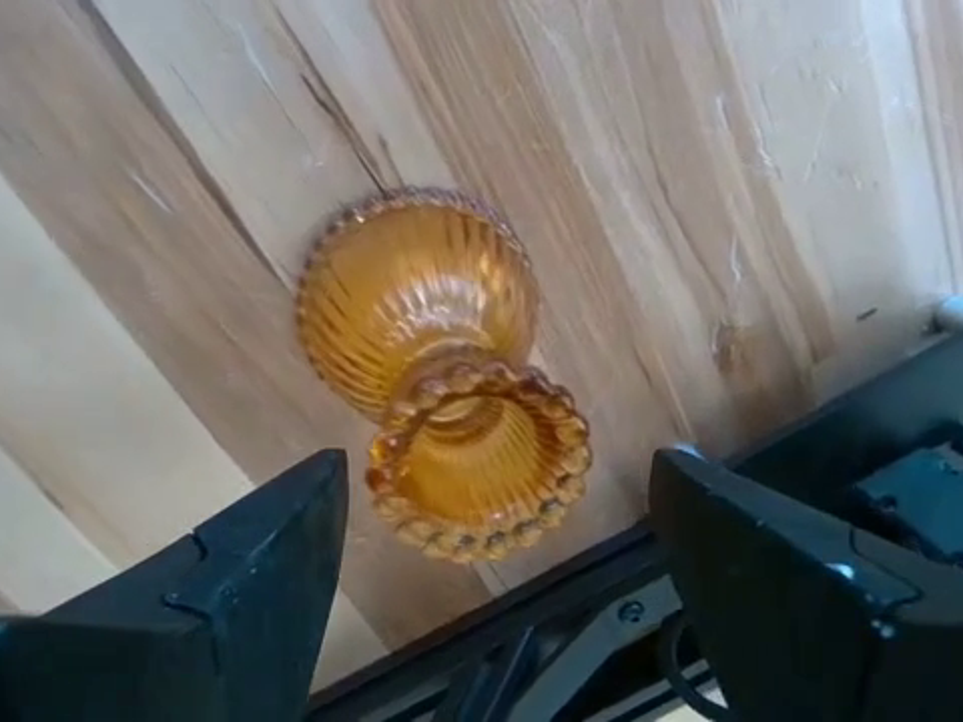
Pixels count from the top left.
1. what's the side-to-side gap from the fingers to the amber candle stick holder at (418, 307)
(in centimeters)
left by 1.8
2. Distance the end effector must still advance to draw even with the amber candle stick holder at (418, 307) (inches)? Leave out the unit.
1.9
